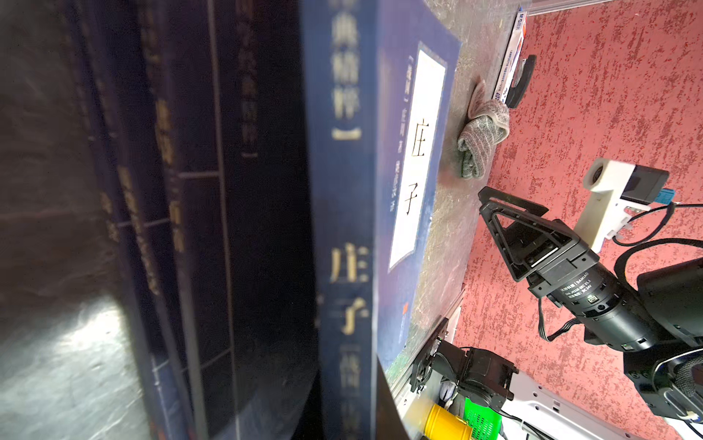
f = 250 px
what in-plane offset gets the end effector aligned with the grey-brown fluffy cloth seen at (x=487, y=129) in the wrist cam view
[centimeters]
right 20.8, up 3.2

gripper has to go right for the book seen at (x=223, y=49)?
No.

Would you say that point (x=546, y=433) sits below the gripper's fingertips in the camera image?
Yes.

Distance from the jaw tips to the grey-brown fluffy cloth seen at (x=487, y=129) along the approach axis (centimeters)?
32.4

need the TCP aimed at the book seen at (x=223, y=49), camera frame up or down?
up

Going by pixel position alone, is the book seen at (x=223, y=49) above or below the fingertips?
Above.

